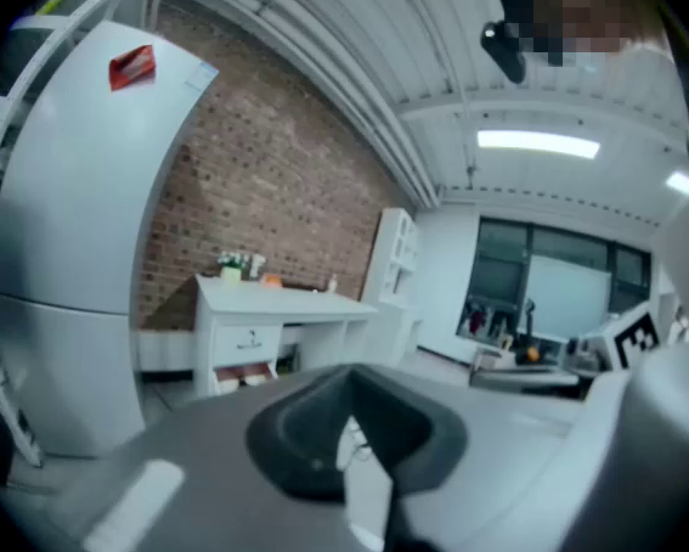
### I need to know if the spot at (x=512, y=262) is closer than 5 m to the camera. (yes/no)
yes

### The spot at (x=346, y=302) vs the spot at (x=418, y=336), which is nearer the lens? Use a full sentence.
Comparing the spot at (x=346, y=302) with the spot at (x=418, y=336), the nearer to the camera is the spot at (x=346, y=302).

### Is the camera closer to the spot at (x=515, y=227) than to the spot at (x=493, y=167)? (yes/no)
no

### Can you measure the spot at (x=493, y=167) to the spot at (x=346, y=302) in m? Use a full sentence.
The spot at (x=493, y=167) and the spot at (x=346, y=302) are 2.62 m apart.

